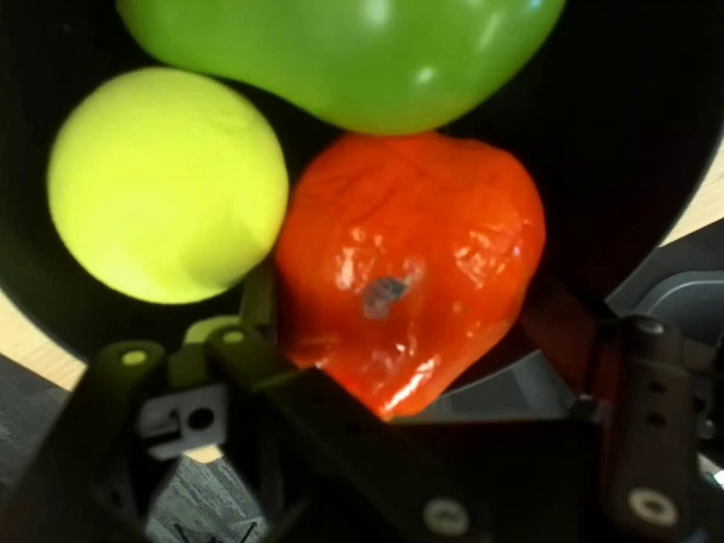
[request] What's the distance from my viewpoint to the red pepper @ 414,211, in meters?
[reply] Around 0.135 m
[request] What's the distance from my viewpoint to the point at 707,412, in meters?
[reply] Around 0.120 m
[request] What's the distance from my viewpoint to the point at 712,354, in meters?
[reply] Around 0.124 m
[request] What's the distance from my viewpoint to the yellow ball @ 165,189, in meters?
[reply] Around 0.123 m
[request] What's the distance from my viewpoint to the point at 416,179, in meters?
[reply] Around 0.138 m
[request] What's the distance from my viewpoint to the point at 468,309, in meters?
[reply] Around 0.137 m
